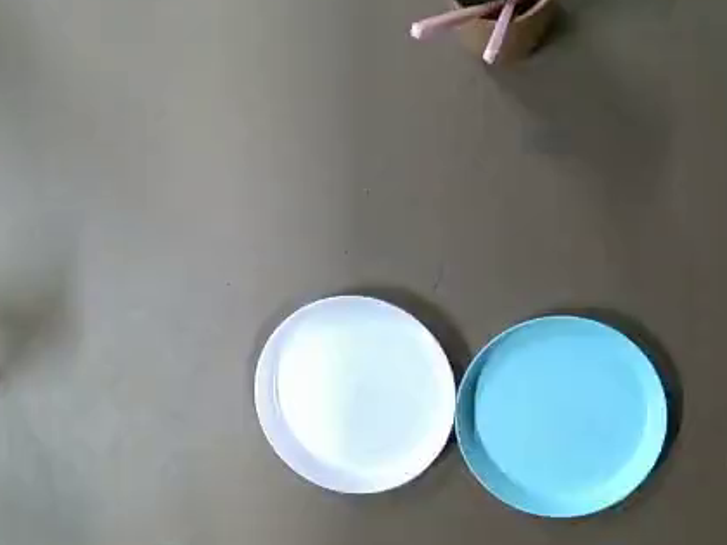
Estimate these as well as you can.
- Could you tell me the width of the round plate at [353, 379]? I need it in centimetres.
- Roughly 18.2 centimetres
